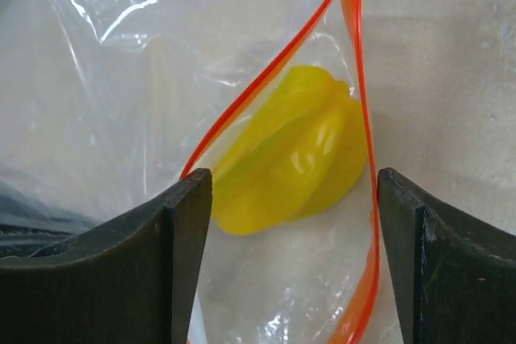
If the camera panned right, would the orange zip strip's distance from the centre of the view grow?

no

Compared with the right side of the image, does the left side show more or less of the orange zip strip?

less

